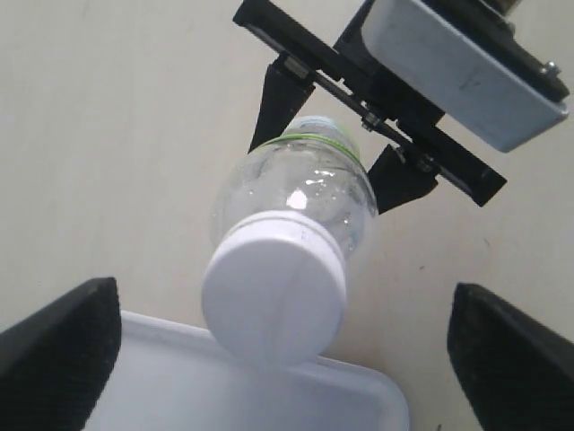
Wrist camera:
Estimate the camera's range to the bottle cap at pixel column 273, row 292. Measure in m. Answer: 0.124
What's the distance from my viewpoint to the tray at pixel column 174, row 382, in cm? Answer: 33.3
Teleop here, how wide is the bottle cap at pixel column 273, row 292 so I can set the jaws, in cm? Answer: 4.1
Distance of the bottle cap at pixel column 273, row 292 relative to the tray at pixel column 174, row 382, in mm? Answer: 250
